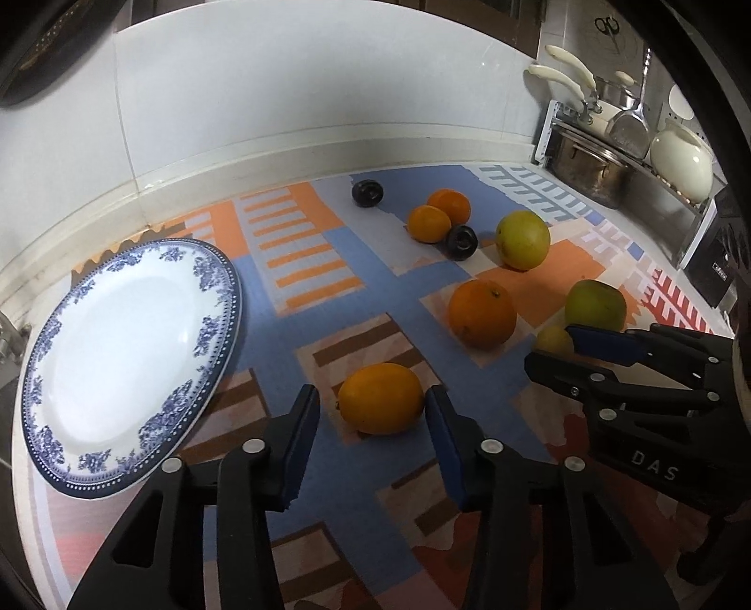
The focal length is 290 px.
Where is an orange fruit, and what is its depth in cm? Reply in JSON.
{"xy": [481, 308], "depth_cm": 14.6}
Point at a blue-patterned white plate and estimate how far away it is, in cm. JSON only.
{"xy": [129, 359], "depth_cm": 13.5}
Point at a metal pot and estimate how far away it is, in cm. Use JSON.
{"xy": [590, 168], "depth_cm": 38.1}
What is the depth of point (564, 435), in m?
0.125
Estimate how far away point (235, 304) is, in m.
0.157
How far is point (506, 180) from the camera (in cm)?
37.6
